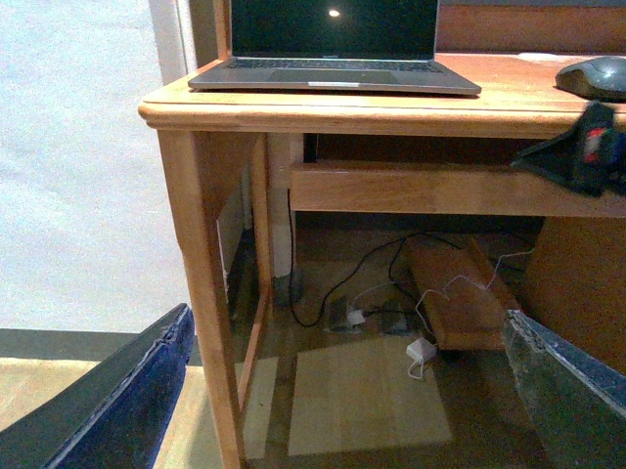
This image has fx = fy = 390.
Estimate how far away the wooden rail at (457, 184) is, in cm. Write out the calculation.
Actual size ≈ 4.8 cm
Opposite edges: (457, 213), (458, 165)
Apparent size = √((458 − 457)² + (213 − 165)²) = 48 px
Distance from the camera = focal length × actual size ÷ apparent size = 390 × 4.8 ÷ 48 = 39.0 cm
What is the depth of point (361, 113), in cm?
35.4
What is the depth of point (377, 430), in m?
0.873
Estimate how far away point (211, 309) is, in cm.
51.8
